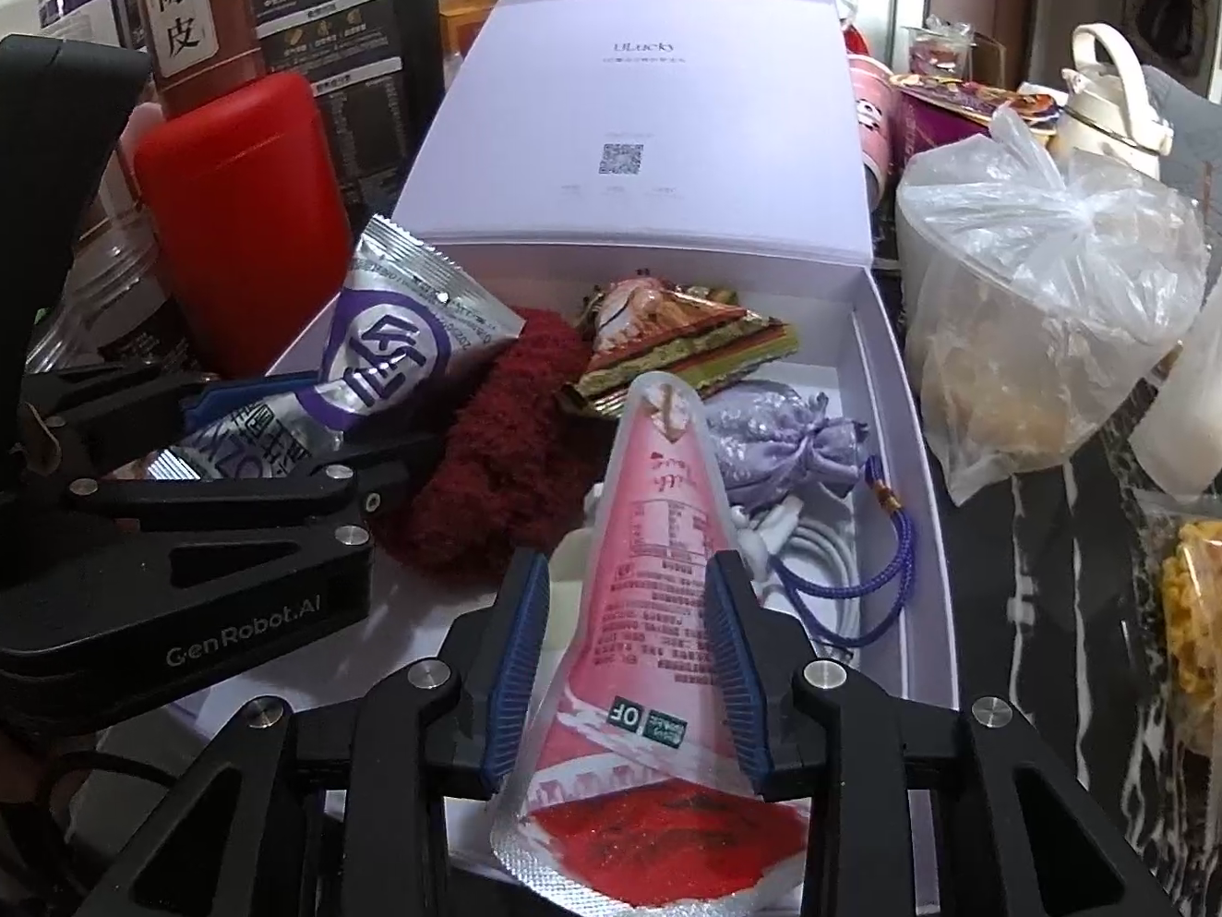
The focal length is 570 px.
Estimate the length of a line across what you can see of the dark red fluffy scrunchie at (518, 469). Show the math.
Real span ≈ 8.5 cm
Opposite edges: (443, 577), (590, 355)
Span in the image = √((590 - 443)² + (577 - 355)²) = 266 px
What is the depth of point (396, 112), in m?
0.283
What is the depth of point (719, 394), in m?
0.188
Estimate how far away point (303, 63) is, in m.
0.244
